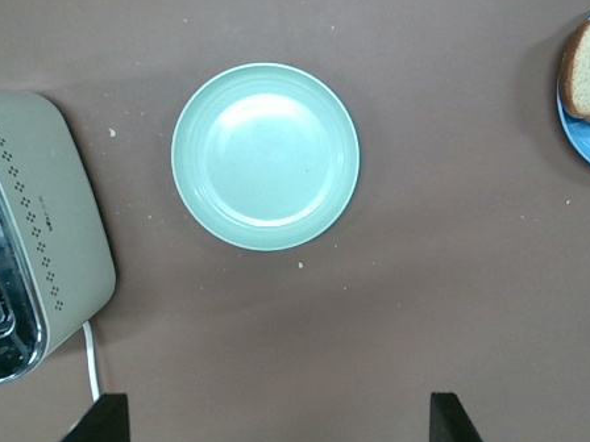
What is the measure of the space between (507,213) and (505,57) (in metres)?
0.173

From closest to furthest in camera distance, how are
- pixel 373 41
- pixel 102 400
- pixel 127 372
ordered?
pixel 102 400 < pixel 373 41 < pixel 127 372

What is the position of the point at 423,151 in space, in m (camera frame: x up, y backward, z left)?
(0.077, -0.561, -0.143)

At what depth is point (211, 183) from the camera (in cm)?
56.4

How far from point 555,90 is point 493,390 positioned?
1.180ft

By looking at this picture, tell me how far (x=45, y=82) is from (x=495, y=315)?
1.876 feet

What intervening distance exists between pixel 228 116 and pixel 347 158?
13.5cm

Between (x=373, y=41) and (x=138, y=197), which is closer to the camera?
(x=373, y=41)

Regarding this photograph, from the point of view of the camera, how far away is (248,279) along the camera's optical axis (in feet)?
1.946

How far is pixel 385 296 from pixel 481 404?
0.609 feet

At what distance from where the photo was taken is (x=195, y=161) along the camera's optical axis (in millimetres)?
555

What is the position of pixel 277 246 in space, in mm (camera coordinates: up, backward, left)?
(-28, -565, 19)

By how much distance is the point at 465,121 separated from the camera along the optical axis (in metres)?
0.554

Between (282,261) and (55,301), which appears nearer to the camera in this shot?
(55,301)

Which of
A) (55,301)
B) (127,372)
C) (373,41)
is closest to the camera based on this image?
(55,301)

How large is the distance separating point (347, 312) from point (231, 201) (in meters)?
0.186

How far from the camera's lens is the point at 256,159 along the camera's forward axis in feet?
1.837

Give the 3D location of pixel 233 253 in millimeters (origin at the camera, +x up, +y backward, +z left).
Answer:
(-37, -588, 70)

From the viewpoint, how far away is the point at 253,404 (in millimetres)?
624

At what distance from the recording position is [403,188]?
0.569m

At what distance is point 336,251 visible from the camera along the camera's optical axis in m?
0.585

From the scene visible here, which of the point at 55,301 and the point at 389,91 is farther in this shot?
the point at 389,91

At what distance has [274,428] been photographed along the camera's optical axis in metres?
0.629
